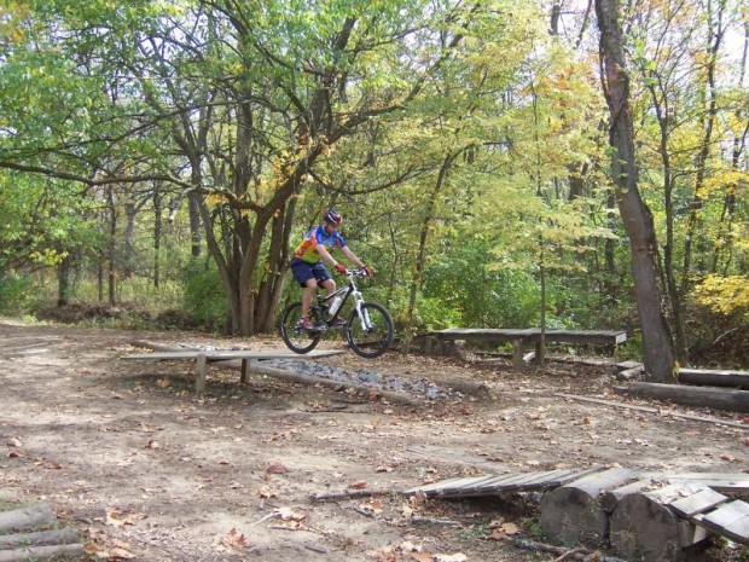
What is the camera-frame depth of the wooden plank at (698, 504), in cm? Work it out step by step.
Edges: (668, 506), (728, 498)
True size across the view ~ 34.0 cm
Size in pixels = sqrt((728 - 668)**2 + (506 - 498)**2) = 61 px
Focal length ~ 670 px
Depth = focal length * true size / size in pixels = 670 * 34.0 / 61 = 373.4 cm
